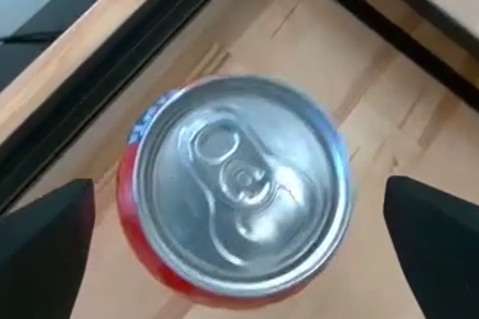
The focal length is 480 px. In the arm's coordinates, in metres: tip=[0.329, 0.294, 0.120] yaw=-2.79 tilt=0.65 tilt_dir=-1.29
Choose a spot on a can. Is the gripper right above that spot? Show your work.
Can: at (237, 186)
Spot straight below the gripper: (242, 203)
Error right in the picture: about -0.001 m
Error up in the picture: about 0.004 m
Picture right, in the arm's axes = (cos(yaw), sin(yaw)) = (cos(-2.79), sin(-2.79)) = (-0.939, -0.344)
Picture up, in the arm's axes = (-sin(yaw), cos(yaw)) = (0.344, -0.939)
Move = error right * picture right + error up * picture up = -0.001 * (-0.939, -0.344) + 0.004 * (0.344, -0.939) = (0.002, -0.003) m
Target = tip + move = (0.329, 0.294) + (0.002, -0.003) = (0.331, 0.291) m
Distance to move = sqrt(0.002^2 + (-0.003)^2) = 0.004 m
Lined up (within 0.02 m)? 0.004 < 0.02, so yes
